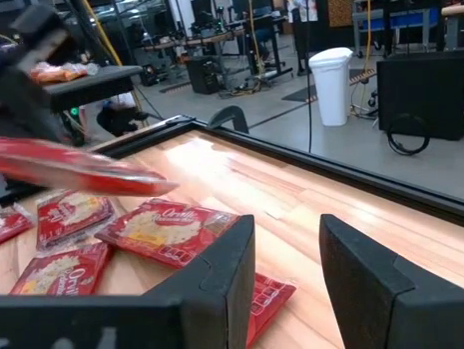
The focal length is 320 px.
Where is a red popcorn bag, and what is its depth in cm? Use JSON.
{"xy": [59, 274], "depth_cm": 36.7}
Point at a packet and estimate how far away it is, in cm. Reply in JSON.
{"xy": [73, 210], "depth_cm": 50.7}
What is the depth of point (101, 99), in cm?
100.7
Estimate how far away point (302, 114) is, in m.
3.337
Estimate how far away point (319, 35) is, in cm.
402.5
